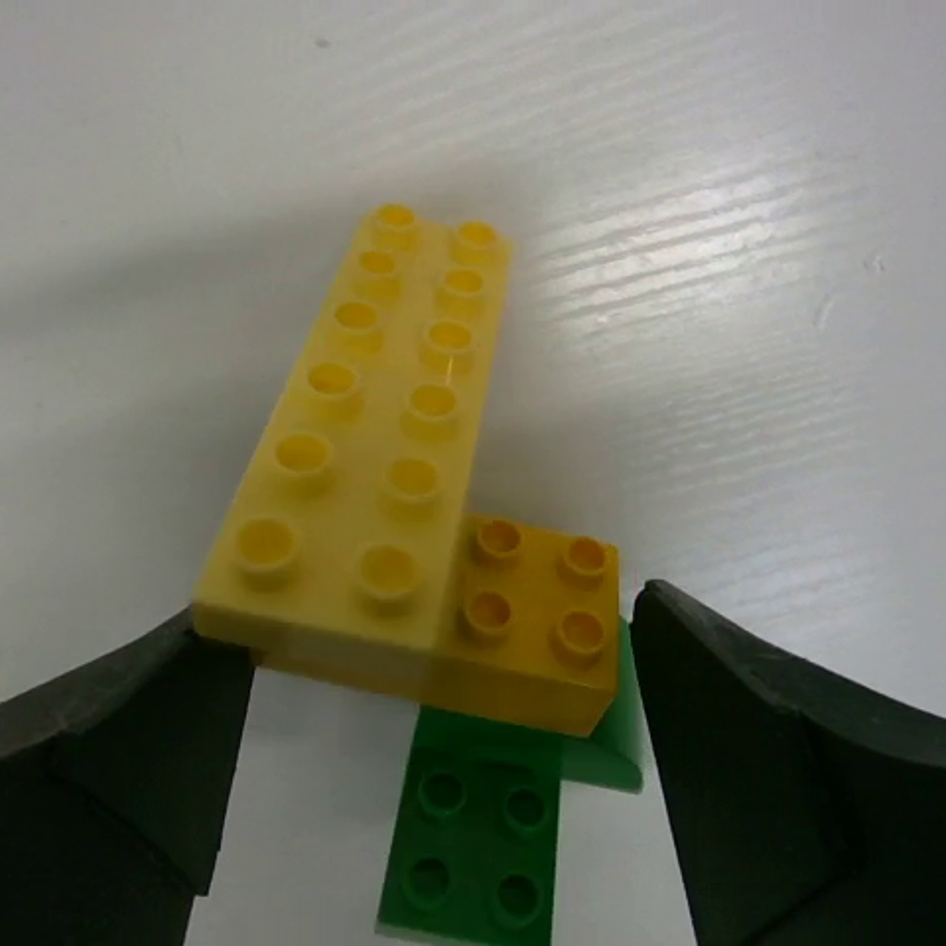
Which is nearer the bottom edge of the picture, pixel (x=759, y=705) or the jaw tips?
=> Pixel (x=759, y=705) is closer to the bottom edge than the jaw tips.
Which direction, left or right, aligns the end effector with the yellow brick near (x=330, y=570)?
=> Left, no doubt.
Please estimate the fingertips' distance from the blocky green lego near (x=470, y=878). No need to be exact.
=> Looks like 0.05 m.
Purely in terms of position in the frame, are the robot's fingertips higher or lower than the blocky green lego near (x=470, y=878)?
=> The robot's fingertips are higher in the frame.
